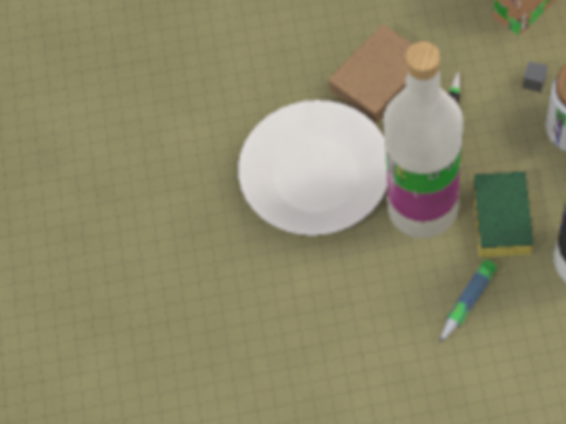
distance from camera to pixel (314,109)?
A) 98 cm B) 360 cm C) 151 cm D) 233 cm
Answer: C
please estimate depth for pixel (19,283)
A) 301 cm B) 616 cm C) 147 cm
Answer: C
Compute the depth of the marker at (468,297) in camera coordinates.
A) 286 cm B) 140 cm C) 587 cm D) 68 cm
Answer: B
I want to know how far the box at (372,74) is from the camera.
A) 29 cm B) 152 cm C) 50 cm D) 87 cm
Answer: B
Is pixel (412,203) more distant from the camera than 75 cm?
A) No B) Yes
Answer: B
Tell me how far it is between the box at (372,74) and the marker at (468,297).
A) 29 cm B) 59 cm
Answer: A
